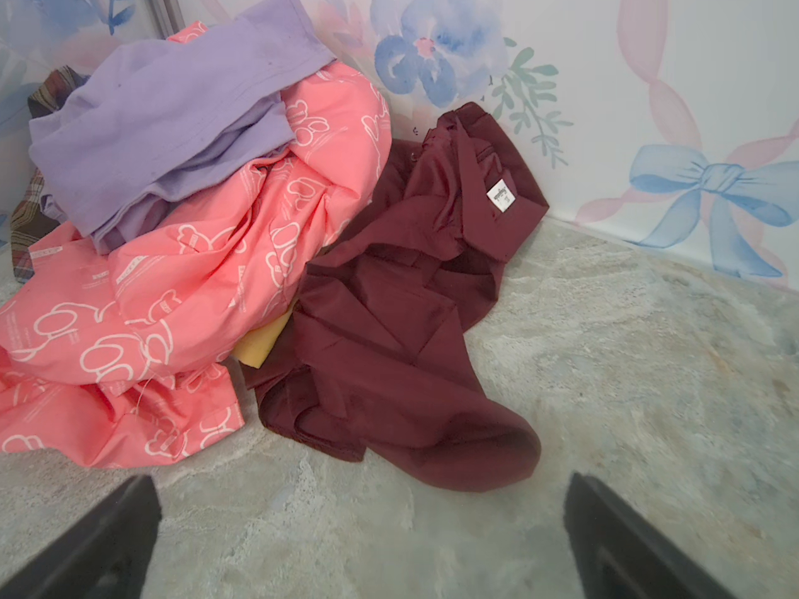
Question: Is the maroon garment seen at <398, 337> close enough for the gripper's fingertips, given they can travel 10 cm at most?
Options: No | Yes
Answer: No

Question: The coral-pink cloth seen at <156, 337> is where the maroon garment seen at <398, 337> has to end up. Which way does it move, left or right?
Options: left | right
Answer: left

